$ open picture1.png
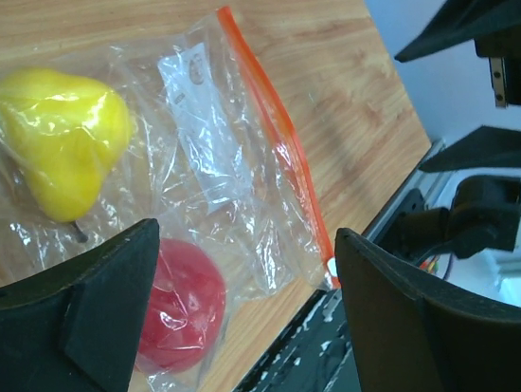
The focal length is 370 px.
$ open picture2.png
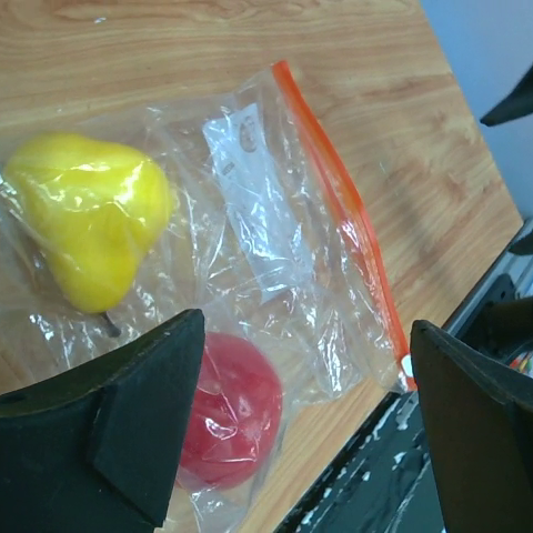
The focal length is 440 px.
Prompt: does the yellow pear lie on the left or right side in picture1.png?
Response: Left.

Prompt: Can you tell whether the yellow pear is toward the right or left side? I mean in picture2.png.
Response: Left.

